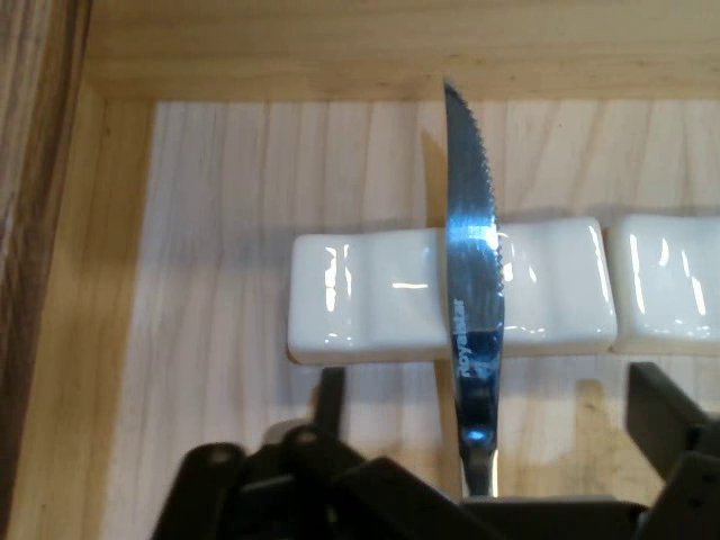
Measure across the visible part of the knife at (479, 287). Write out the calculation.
True span ≈ 1.7 cm
Edge pixels: (447, 289), (502, 286)
Span in the image = √((502 - 447)² + (289 - 286)²) = 55 px
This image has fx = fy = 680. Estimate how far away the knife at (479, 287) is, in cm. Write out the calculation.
Distance = focal length · true span / span in the image = 680 · 1.7 / 55 = 21.0 cm
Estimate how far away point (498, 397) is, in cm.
23.1
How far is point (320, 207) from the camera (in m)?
0.257
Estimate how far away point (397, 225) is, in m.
0.252
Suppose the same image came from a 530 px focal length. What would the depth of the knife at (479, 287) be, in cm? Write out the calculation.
Distance = focal length · true span / span in the image = 530 · 1.7 / 55 = 16.4 cm
